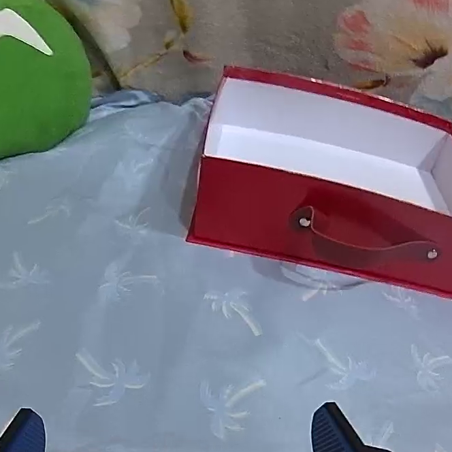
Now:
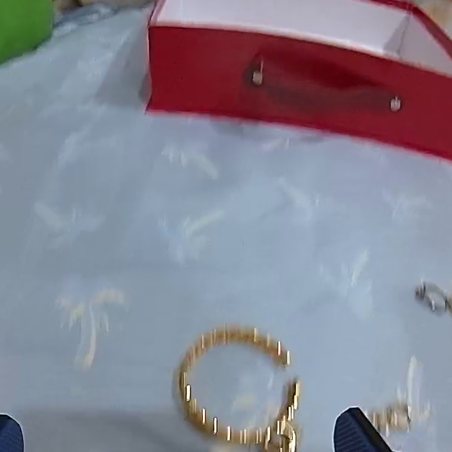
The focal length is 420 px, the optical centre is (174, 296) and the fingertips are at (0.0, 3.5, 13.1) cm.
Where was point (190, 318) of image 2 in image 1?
out of view
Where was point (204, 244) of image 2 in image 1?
[244, 418]
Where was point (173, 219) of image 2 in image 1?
[215, 385]
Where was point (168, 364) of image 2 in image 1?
out of view
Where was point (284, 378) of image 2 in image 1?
out of view
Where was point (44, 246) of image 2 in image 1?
[88, 402]
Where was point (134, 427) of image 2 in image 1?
out of view
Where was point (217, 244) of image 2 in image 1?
[256, 417]
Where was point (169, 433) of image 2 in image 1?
out of view
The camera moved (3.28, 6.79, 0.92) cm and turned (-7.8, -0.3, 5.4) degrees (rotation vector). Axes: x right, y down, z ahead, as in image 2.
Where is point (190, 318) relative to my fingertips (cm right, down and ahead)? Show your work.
Same point in image 1: out of view, so can't triangulate
Depth by eye ≈ 22.0 cm
Right of the camera = (x - centre x) * depth / focal length = (190 - 174) * 22.0 / 420 = 0.8 cm
Down from the camera = (y - centre y) * depth / focal length = (318 - 296) * 22.0 / 420 = 1.2 cm
From the fingertips = (right, down, depth) - fingertips = (0.8, 1.2, 22.0) - (0.0, 3.5, 13.1) = (0.8, -2.3, 8.9) cm
Would closing now pinch that exact spot? no
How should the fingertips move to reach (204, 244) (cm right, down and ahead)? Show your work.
Same point in image 1: (244, 418)
Lens distortion: small
With the camera's turn undone = (244, 418) rotated by (7.8, 0.3, -5.4) degrees = (252, 351)
Shift in y = 351 - 244 = 107 px
Pixels from centre = 351 - 296 = 55 px
Depth = (focal length * move down - pixels from centre * move ahead) / shift = (420 * 6.79 - 55 * 0.92) / 107 = (2851.8 - 50.6) / 107 = 2801.2 / 107 = 26.2 cm
Right of the camera = (x - centre x) * depth / focal length = (204 - 174) * 26.2 / 420 = 1.9 cm
Down from the camera = (y - centre y) * depth / focal length = (244 - 296) * 26.2 / 420 = -3.2 cm
From the fingertips = (right, down, depth) - fingertips = (1.9, -3.2, 26.2) - (0.0, 3.5, 13.1) = (1.9, -6.7, 13.1) cm
Would closing now pinch that exact spot? no
